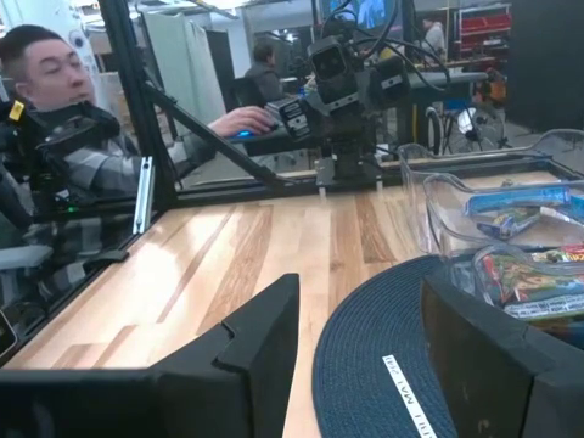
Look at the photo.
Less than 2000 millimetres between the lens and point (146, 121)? Yes
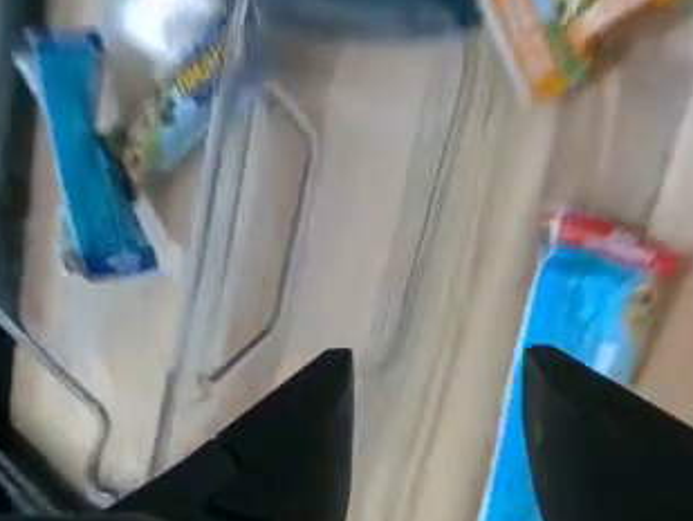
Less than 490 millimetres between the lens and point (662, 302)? Yes
